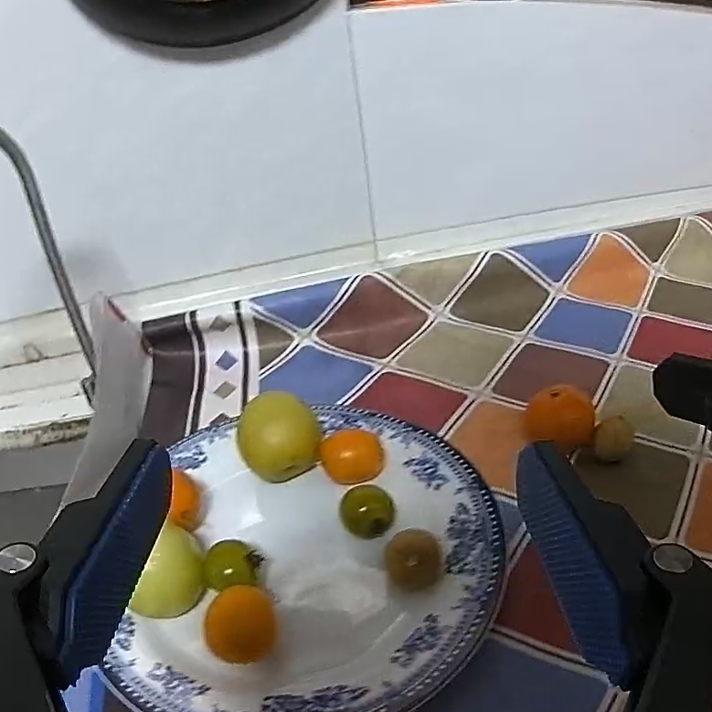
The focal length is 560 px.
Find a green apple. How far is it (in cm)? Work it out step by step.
Position in the image: (280, 435)
Edges: (258, 394), (298, 475)
Apparent size = sqrt((298 - 258)^2 + (475 - 394)^2) = 90 px
Physical size ≈ 5.1 cm
Distance = focal length * physical size / apparent size = 560 * 5.1 / 90 = 31.7 cm
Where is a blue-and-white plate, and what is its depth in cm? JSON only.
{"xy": [461, 611], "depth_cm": 21.5}
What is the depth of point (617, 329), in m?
0.410
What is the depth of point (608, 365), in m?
0.371
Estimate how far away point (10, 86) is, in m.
0.347
